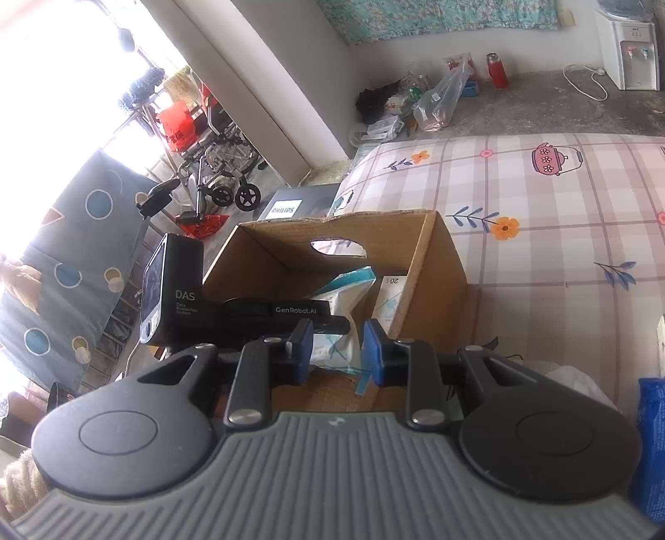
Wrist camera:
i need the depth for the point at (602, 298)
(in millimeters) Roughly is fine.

220 millimetres.

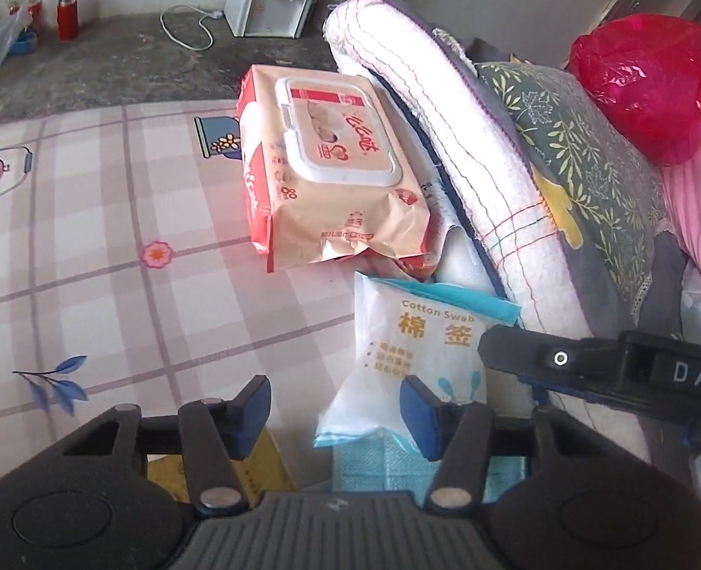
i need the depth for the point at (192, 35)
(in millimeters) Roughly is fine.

1125 millimetres.

